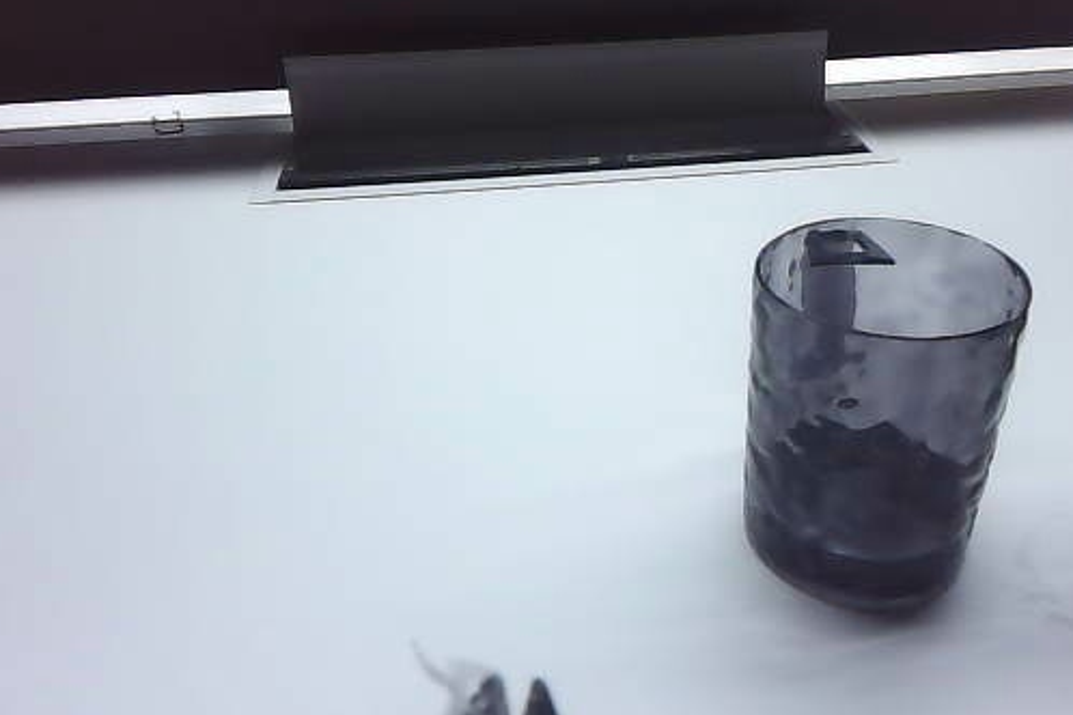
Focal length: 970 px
Before I pick it up, is the cup wider than 17 cm? no
Measure the cup for me, longest side. In centimeters, please. Digits only. 12.3
